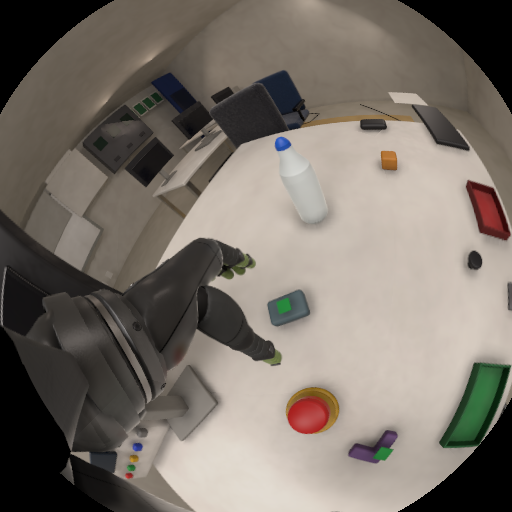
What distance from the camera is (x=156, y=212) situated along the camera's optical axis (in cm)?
399.4

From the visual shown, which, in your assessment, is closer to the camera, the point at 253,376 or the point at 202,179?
the point at 253,376

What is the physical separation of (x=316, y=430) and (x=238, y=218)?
0.61 m

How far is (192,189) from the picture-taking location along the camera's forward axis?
136.3 cm

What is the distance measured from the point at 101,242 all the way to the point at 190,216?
165.25 inches

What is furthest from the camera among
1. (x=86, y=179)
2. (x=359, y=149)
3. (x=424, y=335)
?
(x=86, y=179)

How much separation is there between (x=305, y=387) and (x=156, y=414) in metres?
0.33

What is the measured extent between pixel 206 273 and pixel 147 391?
76 mm

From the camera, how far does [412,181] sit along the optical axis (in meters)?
0.31

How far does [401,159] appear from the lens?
1.171 ft

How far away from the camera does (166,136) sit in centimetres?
382.1

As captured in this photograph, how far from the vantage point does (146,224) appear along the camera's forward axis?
4.03 metres

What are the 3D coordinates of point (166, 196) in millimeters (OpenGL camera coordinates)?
(-2458, 1634, -4231)

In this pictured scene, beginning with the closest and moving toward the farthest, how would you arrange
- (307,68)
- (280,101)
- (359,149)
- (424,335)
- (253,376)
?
(424,335), (253,376), (359,149), (280,101), (307,68)

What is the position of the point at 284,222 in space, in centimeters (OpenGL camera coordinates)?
(7.9, 9.3, -47.7)

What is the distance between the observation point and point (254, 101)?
0.75 meters

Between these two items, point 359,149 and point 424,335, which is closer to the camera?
point 424,335

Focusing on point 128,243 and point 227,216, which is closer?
point 227,216

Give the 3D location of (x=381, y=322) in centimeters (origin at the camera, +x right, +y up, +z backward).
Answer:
(22.3, -11.8, -24.3)

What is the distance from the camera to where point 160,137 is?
12.131 feet

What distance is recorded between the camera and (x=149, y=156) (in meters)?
1.41

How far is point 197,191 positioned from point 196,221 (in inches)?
31.57
